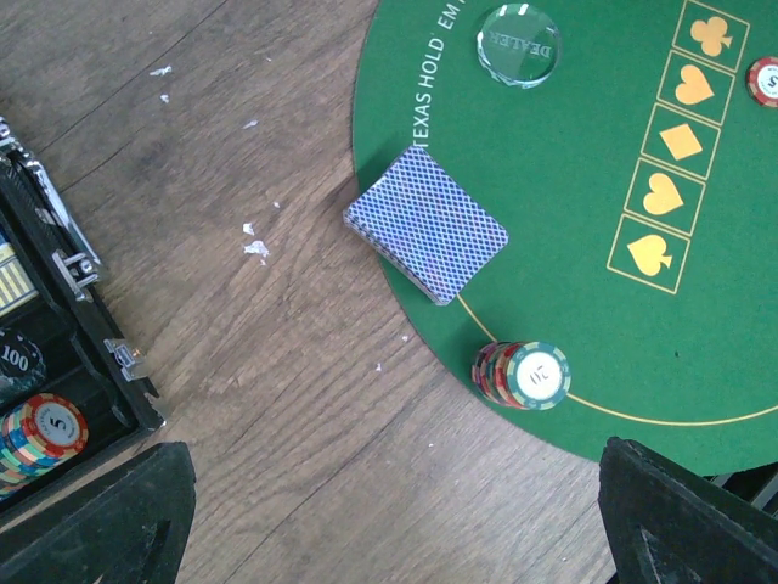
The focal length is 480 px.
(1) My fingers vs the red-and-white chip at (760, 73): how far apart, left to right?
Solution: right by 28.2 cm
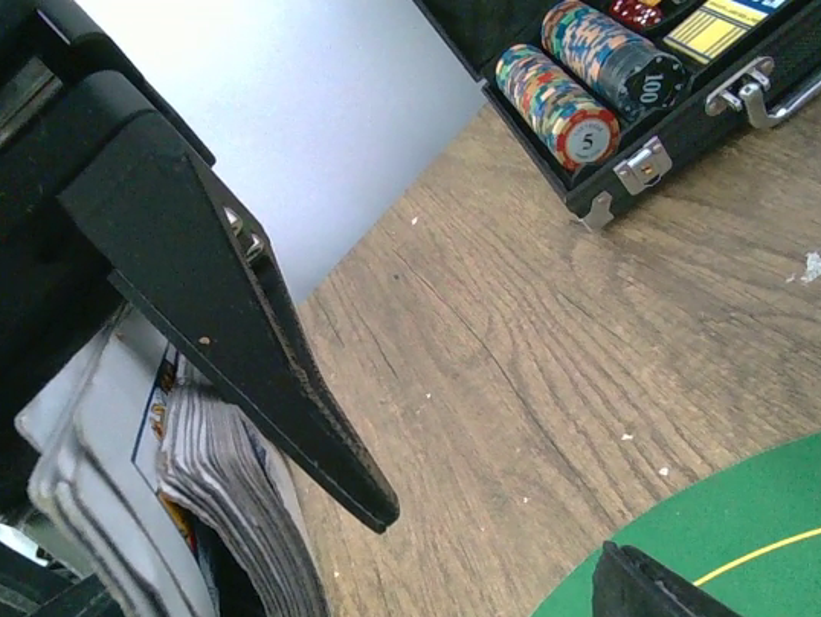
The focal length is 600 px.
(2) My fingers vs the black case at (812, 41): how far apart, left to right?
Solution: right by 21.4 cm
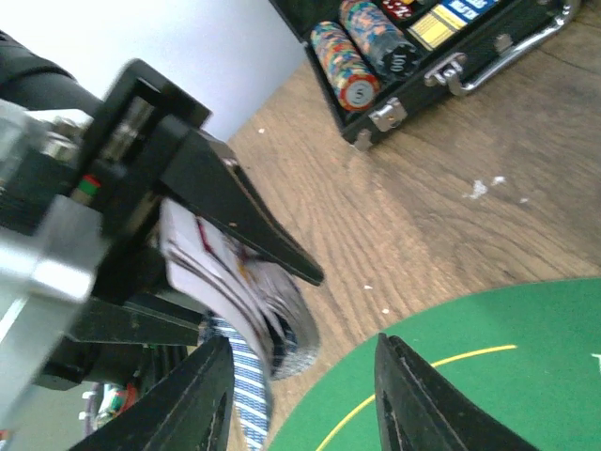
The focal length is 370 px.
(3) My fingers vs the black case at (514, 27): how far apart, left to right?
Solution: right by 16.6 cm
